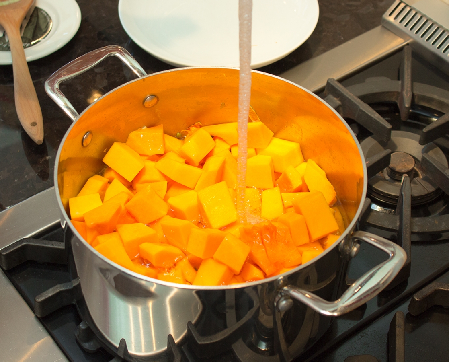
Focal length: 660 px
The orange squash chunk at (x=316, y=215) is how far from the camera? Approx. 0.579 metres
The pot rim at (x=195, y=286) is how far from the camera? Approx. 0.462 metres
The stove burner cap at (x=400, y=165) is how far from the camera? Approx. 0.650 metres
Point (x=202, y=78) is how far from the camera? Approx. 0.631 metres
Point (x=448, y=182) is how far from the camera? Approx. 0.612 metres
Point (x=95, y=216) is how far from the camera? Approx. 0.573 metres
